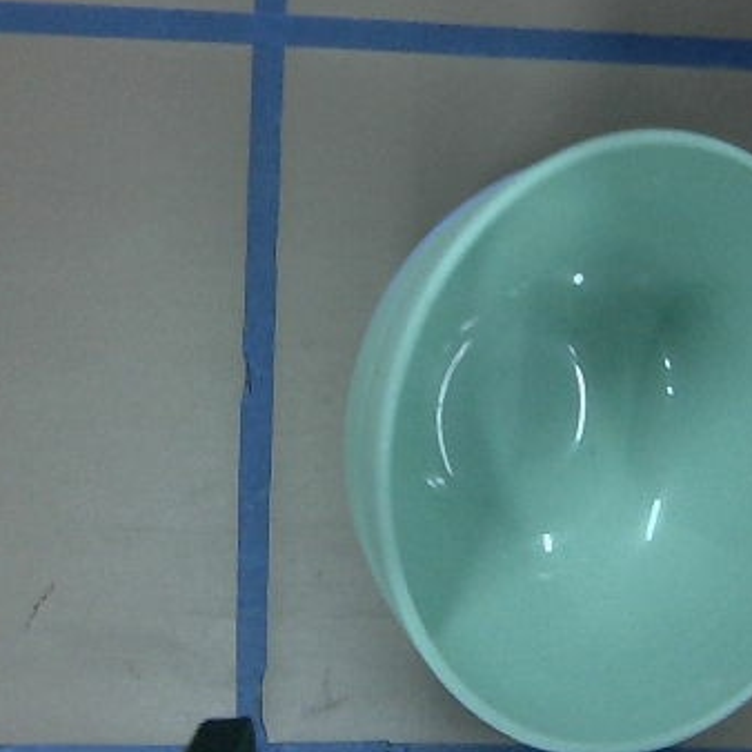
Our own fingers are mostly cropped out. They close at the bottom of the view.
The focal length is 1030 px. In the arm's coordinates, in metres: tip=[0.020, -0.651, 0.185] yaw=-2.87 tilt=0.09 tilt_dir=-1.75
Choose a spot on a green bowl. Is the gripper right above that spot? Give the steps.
Green bowl: pixel (615, 419)
Where the gripper would land: (508, 535)
Offset right in the image ≈ 0.037 m
Offset up in the image ≈ 0.034 m
Image right, in the arm's axes = (cos(yaw), sin(yaw)) = (cos(-2.87), sin(-2.87)) = (-0.963, -0.268)
Image up, in the arm's axes = (-sin(yaw), cos(yaw)) = (0.268, -0.963)
Move = offset right × image right + offset up × image up = 0.037 × (-0.963, -0.268) + 0.034 × (0.268, -0.963) = (-0.027, -0.043) m
Goal = tip + move = (0.020, -0.651) + (-0.027, -0.043) = (-0.007, -0.694) m
Distance to move = √((-0.027)² + (-0.043)²) = 0.051 m
Lined up (within 0.02 m)? 0.051 ≥ 0.02, so no
